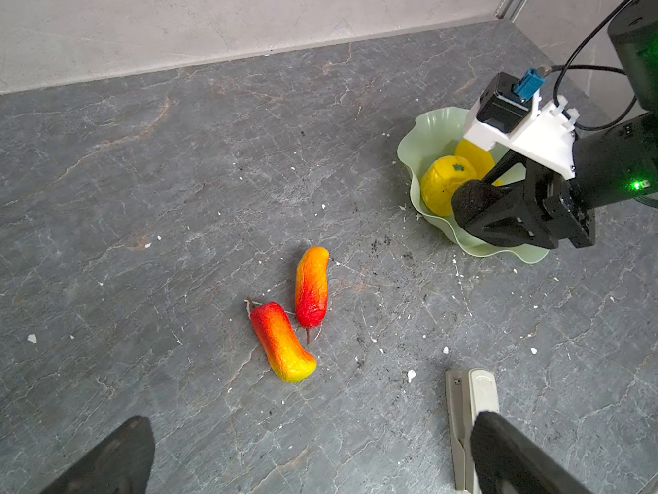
Between the spot at (471,90) and the spot at (637,312), the object deeper in the scene is the spot at (471,90).
In this image, the depth of the spot at (348,172) is roughly 0.471 m.
The 3D distance between the spot at (157,181) and the spot at (321,307) comes to 0.252 m.
The estimated depth of the spot at (157,181) from the camera is 0.403 m.
